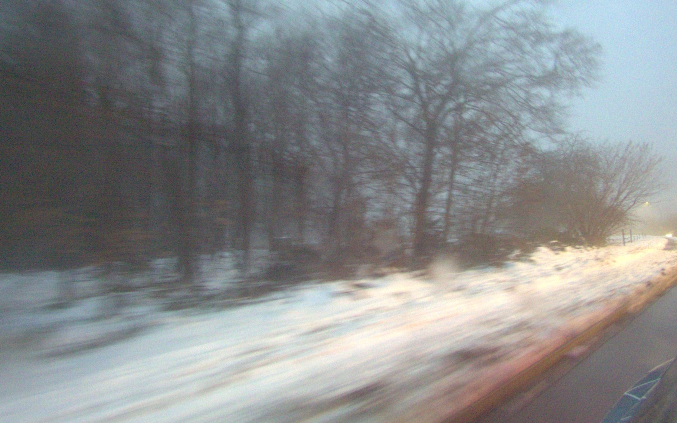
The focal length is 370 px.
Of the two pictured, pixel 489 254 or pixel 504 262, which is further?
pixel 489 254

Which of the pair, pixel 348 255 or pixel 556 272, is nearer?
pixel 348 255

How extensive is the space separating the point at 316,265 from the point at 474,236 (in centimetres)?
661

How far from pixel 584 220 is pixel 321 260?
17.6 metres

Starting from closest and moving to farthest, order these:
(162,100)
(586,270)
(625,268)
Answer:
(162,100)
(586,270)
(625,268)

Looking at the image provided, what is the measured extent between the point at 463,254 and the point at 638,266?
188 inches

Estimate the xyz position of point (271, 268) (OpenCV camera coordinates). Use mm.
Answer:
(-1299, 1054, 7142)

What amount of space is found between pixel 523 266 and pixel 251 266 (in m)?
6.67

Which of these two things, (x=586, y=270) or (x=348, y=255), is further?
(x=586, y=270)

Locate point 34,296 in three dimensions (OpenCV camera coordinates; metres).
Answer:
(-8.51, 2.29, 10.36)

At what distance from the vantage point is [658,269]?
30.4 ft

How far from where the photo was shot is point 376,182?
758cm

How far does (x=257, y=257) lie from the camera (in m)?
7.90

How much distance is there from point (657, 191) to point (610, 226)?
2.46 m

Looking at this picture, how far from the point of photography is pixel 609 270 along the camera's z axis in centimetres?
929

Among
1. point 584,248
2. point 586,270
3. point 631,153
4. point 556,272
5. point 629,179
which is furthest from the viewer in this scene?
point 631,153

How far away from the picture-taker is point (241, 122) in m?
7.30

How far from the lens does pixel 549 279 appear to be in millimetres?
7584

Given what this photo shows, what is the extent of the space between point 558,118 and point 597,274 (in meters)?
11.1

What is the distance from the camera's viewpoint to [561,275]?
8.02 metres

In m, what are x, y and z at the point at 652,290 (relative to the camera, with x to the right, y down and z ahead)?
(5.98, 1.45, 6.99)

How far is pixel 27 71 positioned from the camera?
8.78 feet

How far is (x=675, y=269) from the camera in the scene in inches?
370
